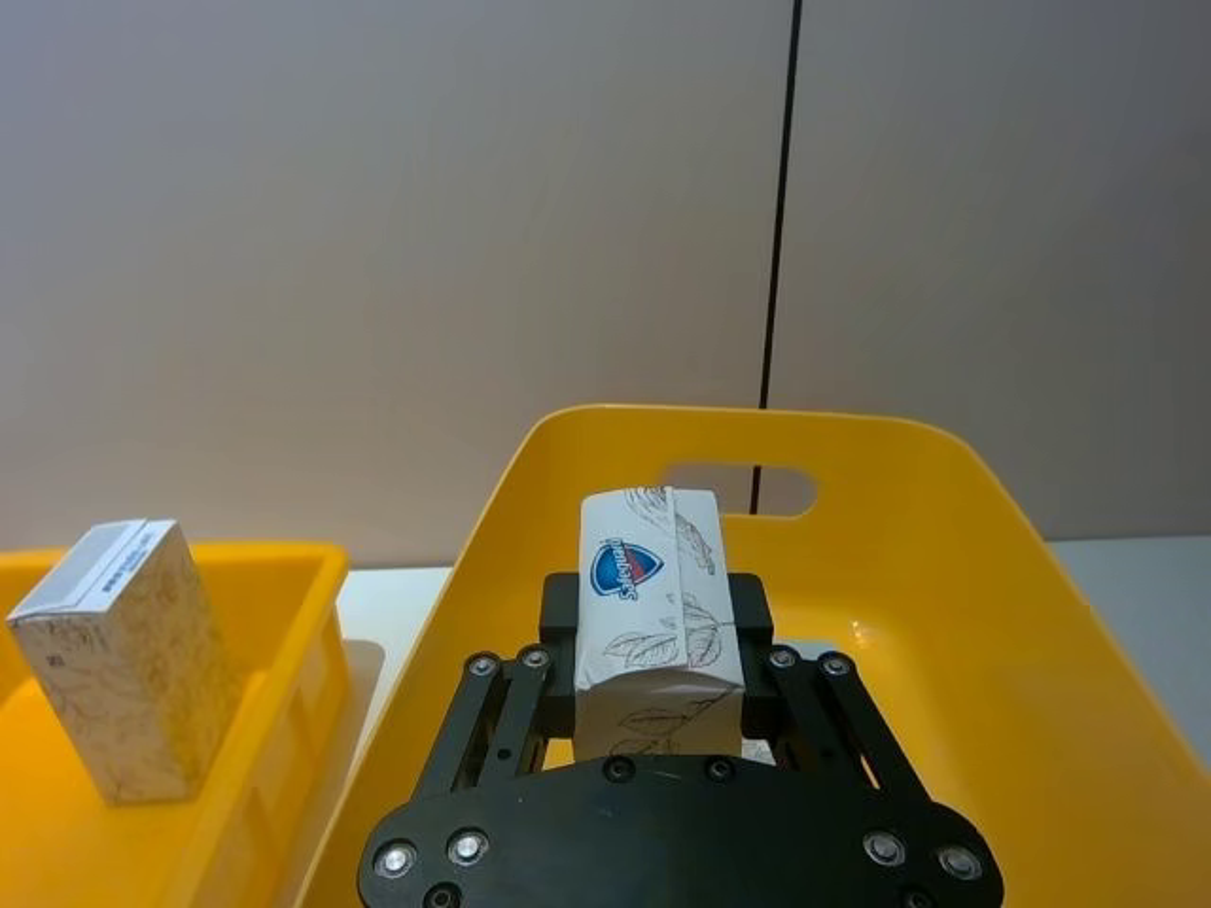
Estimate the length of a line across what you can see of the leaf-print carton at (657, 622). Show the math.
True size ~ 2.9 cm
Endpoints: (579, 622), (733, 622)
Size in pixels = 733 - 579 = 154 px
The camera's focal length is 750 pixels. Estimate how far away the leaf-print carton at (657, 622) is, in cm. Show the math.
Distance = focal length * true size / size in pixels = 750 * 2.9 / 154 = 14.1 cm
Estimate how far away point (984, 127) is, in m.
0.355
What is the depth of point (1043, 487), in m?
0.452
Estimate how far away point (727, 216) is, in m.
0.371
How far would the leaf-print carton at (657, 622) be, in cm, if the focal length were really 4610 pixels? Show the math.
Distance = focal length * true size / size in pixels = 4610 * 2.9 / 154 = 86.8 cm
